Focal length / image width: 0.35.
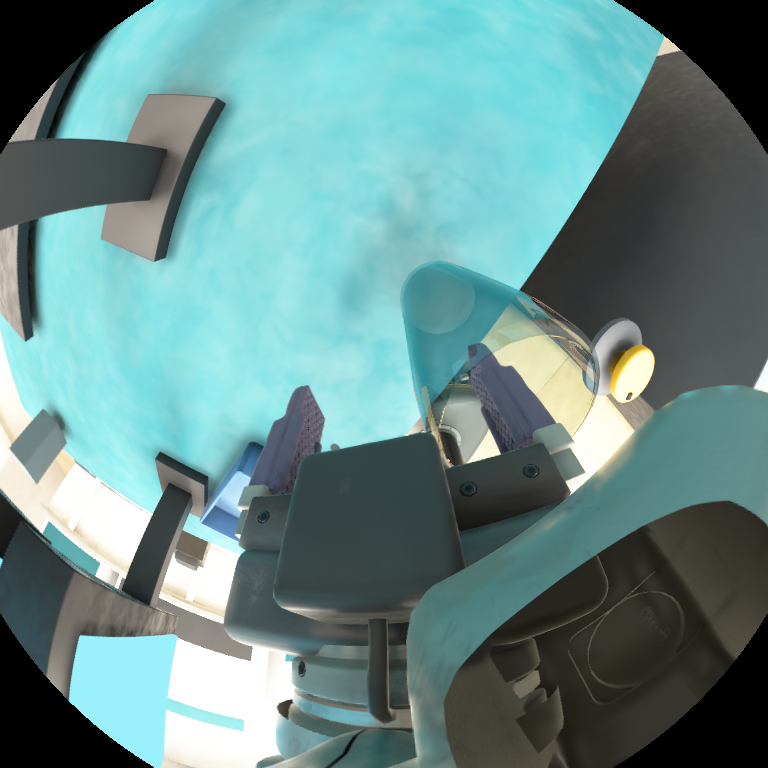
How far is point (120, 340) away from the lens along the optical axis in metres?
0.224

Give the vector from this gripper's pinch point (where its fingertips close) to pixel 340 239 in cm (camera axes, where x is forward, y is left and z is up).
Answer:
(3.6, 4.0, 11.7)

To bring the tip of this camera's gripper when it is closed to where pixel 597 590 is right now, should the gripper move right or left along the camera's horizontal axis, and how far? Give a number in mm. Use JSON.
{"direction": "right", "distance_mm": 39}

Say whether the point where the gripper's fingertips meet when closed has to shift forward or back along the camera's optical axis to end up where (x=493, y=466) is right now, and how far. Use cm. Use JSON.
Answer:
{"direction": "back", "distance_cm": 9.1}

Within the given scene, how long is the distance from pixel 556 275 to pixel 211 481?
0.813 m

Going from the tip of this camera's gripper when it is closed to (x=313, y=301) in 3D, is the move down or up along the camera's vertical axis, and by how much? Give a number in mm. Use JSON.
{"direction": "up", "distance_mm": 72}

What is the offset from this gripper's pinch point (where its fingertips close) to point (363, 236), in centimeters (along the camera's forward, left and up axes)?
(3.5, 2.1, 11.9)

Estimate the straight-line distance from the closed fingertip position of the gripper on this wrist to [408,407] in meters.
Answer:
0.135

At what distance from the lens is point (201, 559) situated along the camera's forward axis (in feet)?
5.078

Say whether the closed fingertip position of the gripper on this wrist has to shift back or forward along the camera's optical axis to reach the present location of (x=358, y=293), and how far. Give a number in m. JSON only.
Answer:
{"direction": "forward", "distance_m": 0.062}

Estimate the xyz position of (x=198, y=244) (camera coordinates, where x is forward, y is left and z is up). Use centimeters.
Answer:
(18.2, 17.0, 12.8)

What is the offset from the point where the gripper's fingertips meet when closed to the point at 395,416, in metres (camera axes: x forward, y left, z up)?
(0.137, -0.008, -0.035)

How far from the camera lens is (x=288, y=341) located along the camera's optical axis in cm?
24.2

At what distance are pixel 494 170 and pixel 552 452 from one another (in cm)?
21.9

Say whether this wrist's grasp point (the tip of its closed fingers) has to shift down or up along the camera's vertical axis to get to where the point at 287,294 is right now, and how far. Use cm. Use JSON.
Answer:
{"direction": "up", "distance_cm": 7.9}

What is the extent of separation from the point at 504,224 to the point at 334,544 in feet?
0.807

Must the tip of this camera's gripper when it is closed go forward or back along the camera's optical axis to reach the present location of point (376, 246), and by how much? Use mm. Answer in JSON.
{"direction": "forward", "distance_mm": 40}

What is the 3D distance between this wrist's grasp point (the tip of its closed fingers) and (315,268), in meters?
0.125

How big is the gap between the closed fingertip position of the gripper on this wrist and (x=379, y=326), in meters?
0.095

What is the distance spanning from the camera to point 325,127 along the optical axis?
13.9 centimetres
